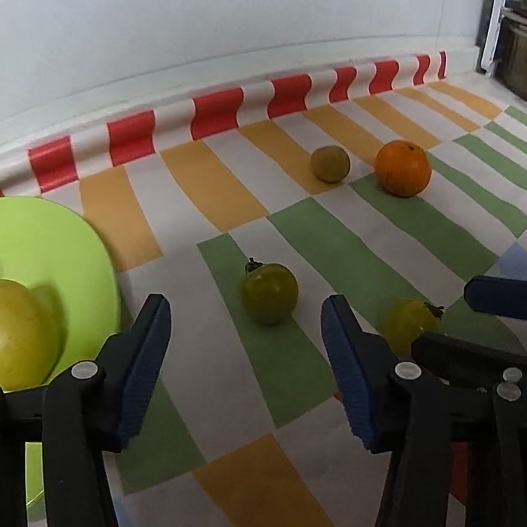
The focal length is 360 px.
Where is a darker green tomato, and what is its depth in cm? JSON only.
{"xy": [269, 292], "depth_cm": 16.0}
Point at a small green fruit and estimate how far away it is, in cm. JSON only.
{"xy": [330, 164], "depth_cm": 24.4}
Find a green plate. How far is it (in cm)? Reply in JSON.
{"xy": [58, 247], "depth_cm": 18.9}
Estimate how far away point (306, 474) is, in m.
0.114
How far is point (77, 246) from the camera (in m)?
0.187
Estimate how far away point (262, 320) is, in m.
0.165
